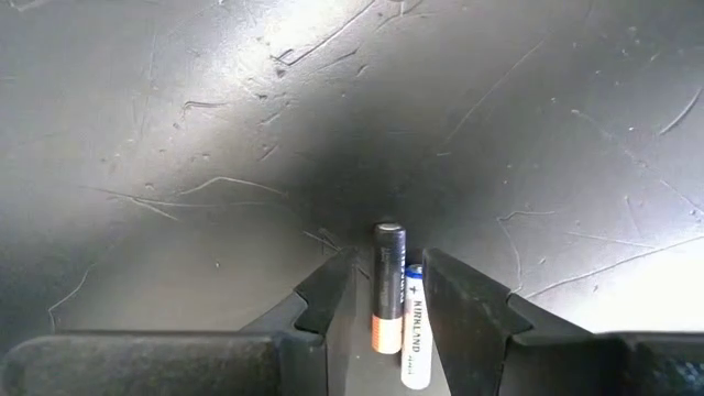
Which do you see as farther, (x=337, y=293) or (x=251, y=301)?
(x=251, y=301)

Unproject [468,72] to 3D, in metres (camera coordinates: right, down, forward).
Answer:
(0.036, -0.041, 0.113)

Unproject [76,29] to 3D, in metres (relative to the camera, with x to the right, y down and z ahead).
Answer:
(-0.082, -0.051, 0.104)

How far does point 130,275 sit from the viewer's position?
123 mm

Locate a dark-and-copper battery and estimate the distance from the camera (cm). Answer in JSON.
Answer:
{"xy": [388, 286], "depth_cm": 11.2}

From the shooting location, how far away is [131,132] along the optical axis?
0.11m

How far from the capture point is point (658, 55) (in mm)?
115

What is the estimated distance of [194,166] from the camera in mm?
115

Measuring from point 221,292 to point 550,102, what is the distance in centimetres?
12.9

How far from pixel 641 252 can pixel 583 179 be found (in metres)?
0.04

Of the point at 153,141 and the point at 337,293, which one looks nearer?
the point at 337,293

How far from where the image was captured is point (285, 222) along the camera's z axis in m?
0.12

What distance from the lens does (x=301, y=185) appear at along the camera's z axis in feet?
0.39

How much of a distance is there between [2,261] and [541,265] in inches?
7.41

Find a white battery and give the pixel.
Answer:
(414,336)

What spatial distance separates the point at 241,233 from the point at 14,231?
7.5 cm

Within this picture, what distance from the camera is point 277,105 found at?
0.368 feet

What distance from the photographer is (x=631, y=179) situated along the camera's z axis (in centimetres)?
12.5
